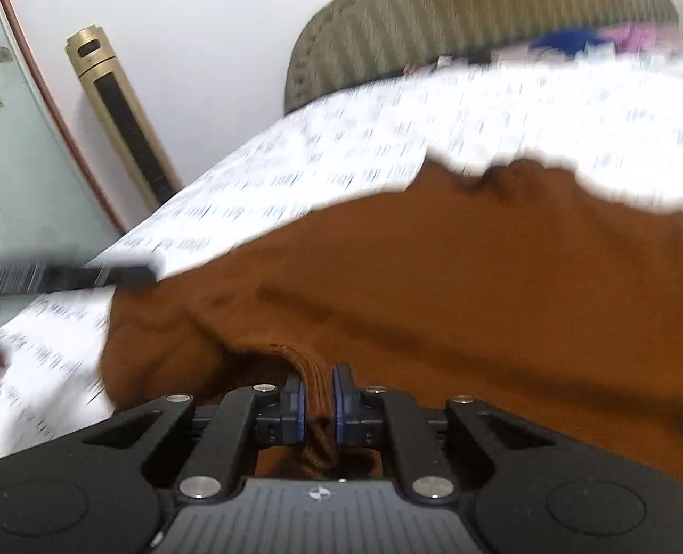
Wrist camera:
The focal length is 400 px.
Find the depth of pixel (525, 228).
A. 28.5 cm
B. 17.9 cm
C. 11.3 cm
A.
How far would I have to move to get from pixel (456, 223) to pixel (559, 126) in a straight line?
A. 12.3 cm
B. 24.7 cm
B.
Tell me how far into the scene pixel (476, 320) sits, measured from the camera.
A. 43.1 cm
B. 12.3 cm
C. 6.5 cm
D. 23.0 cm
D.
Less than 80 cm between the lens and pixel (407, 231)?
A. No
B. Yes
B.
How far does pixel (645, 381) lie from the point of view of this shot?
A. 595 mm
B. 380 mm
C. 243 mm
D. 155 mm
D.
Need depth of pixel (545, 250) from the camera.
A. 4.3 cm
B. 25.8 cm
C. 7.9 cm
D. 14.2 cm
B.
